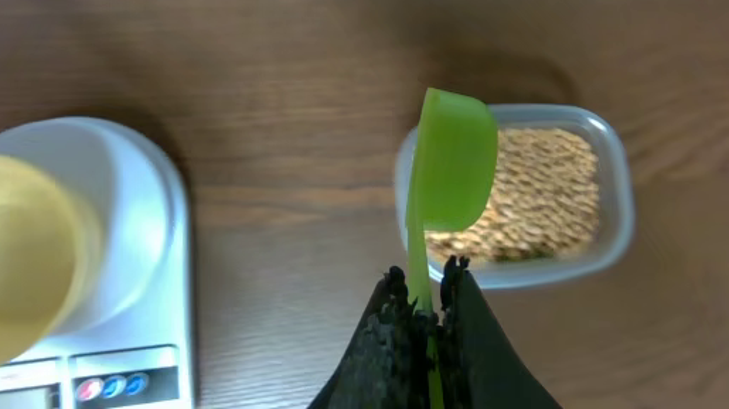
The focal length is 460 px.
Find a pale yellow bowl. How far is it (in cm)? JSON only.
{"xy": [16, 259], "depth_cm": 27.3}
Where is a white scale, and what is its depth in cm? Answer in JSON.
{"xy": [156, 205], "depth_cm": 30.8}
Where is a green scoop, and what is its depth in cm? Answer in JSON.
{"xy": [455, 160], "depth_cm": 12.7}
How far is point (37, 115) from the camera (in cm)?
34.1
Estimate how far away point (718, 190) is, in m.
0.412
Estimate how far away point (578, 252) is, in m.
0.320
